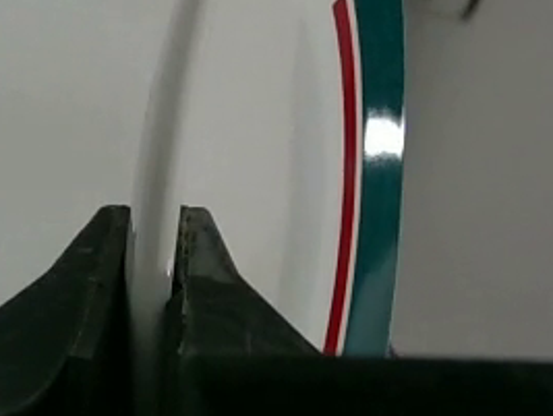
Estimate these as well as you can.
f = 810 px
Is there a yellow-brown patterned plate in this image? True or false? false
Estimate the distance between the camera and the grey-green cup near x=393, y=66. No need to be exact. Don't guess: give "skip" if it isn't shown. skip
What's the depth to the point at x=262, y=75? No need to be exact. 20 cm
How far apart are the point at x=17, y=102 and the point at x=462, y=309 in real space, point to point? No need to be exact. 59 cm
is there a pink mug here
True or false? false
Locate a teal-rimmed plate with one point. Don't guess: give "skip" if it isn't shown. x=307, y=114
